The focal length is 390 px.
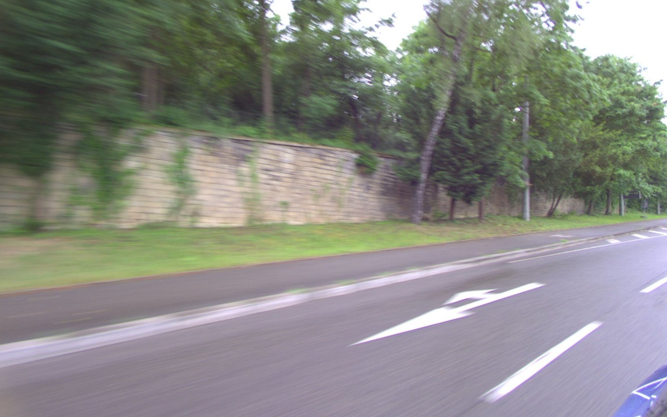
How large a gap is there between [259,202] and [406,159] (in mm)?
8924

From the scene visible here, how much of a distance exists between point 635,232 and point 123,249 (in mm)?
24438

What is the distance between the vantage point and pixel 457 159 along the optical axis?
16214 mm

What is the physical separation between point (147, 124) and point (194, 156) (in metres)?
1.65

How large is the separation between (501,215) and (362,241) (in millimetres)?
16211

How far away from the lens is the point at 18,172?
8485 millimetres

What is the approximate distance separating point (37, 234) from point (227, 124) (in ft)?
25.4

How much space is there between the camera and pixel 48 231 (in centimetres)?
932

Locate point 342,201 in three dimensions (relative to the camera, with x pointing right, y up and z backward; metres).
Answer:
(0.40, 0.31, -16.75)

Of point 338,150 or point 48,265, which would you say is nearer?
point 48,265

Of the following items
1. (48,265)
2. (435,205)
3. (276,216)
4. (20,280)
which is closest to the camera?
(20,280)

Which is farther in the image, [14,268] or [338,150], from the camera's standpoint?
[338,150]

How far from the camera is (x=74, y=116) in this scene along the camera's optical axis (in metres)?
10.2

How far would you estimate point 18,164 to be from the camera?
836cm

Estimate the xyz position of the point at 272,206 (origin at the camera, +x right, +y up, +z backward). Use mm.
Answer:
(-2264, 68, -14399)

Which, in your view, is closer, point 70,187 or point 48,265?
point 48,265

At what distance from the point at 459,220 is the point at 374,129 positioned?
6.23m

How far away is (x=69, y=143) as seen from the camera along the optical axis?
10.2 m

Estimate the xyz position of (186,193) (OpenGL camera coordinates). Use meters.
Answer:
(-4.64, 0.46, -12.25)

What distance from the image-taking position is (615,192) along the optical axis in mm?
41170

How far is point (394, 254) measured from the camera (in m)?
9.97

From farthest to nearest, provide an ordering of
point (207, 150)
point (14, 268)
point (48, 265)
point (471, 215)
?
point (471, 215) > point (207, 150) > point (48, 265) > point (14, 268)

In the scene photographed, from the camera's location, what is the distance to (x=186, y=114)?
13.8 meters
